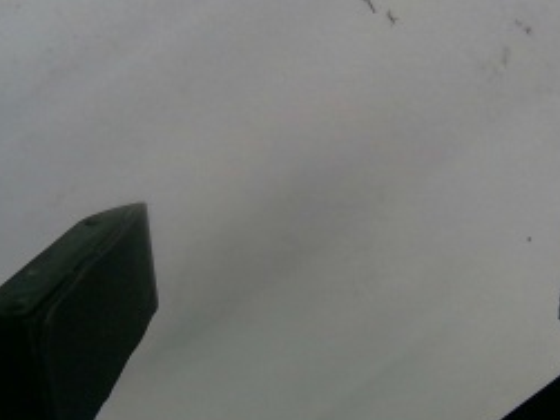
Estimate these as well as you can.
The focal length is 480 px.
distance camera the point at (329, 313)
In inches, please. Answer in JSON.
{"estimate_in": 7.1}
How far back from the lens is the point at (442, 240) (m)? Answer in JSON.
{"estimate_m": 0.179}
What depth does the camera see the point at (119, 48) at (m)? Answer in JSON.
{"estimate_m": 0.167}
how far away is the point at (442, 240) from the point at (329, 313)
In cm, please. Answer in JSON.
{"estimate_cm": 5.1}
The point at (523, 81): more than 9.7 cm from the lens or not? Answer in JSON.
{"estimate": true}
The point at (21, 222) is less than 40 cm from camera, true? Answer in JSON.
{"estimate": true}
